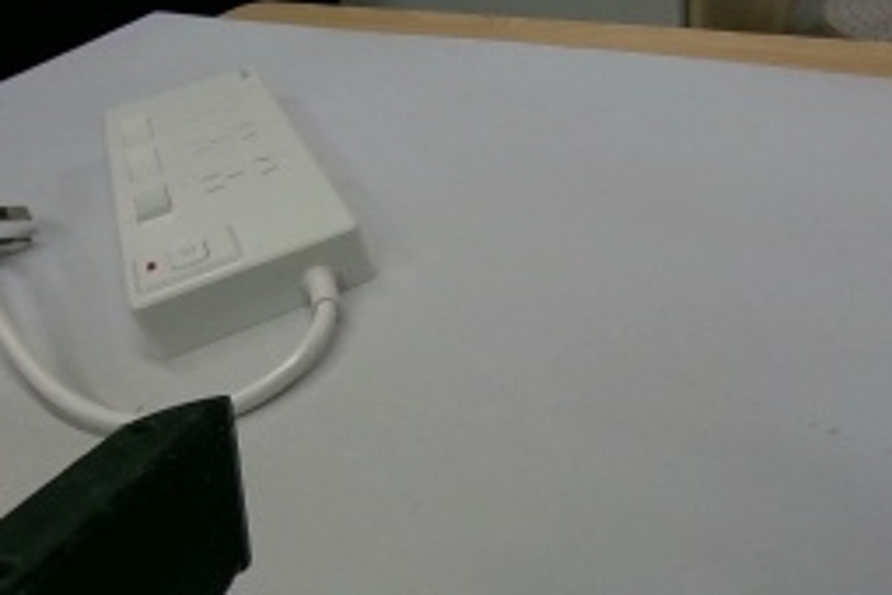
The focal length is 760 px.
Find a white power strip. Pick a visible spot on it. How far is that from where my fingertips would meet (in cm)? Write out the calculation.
Where the fingertips would meet: at (590, 414), depth ≈ 11.2 cm
White power strip: at (229, 208), depth ≈ 30.5 cm
Ahead = object depth − fingertip depth = 30.5 − 11.2 = 19.3 cm
Right of the fingertips ≈ -13.0 cm
Down from the fingertips ≈ -7.2 cm
Distance = √(ahead² + right² + down²) = √(19.3² + (-13.0)² + (-7.2)²) = 24.4 cm
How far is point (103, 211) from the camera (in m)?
0.37
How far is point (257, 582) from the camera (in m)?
0.20
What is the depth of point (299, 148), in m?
0.34
